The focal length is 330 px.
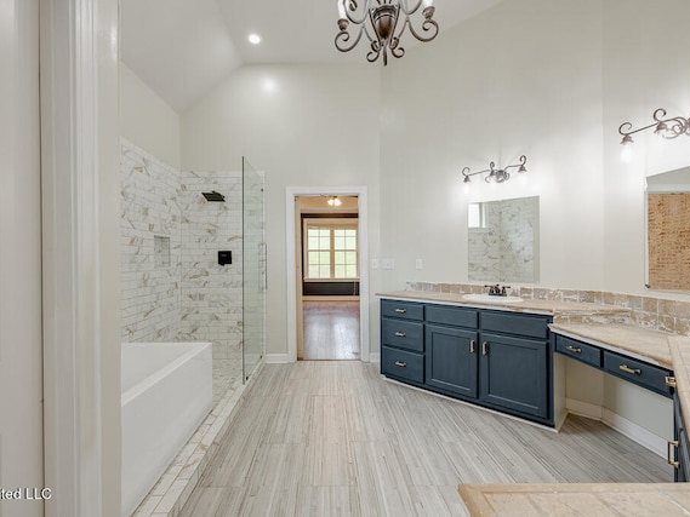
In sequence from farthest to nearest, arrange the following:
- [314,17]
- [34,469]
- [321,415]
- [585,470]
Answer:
[314,17]
[321,415]
[585,470]
[34,469]

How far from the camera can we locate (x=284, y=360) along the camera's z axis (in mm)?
3870

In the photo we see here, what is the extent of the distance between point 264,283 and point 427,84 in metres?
2.87

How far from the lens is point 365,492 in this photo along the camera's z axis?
176 centimetres

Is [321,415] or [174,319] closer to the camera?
[321,415]

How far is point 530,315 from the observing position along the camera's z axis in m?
2.50

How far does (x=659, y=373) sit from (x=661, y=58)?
201cm

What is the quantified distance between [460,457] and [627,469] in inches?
37.0

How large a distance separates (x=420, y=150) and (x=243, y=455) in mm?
3258

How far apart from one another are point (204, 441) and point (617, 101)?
12.3 ft

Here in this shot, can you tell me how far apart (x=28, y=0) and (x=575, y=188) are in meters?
3.34

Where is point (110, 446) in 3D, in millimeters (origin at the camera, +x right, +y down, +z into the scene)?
(-765, 614, 1037)

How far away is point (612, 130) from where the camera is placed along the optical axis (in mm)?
2574

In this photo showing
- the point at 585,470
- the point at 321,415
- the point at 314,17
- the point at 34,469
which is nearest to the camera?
the point at 34,469

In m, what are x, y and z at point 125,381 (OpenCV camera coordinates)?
(-1.63, 0.92, 2.35)

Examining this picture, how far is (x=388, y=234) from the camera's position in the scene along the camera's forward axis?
12.7 ft

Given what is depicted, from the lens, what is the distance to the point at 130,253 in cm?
278

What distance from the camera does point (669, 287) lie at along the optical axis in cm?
219

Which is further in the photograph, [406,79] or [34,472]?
[406,79]

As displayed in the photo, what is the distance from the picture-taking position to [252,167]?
3598mm

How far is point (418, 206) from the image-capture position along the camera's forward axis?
365 cm

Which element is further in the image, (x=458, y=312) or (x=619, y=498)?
(x=458, y=312)

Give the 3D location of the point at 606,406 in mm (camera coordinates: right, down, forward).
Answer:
(1954, 1108, 2569)
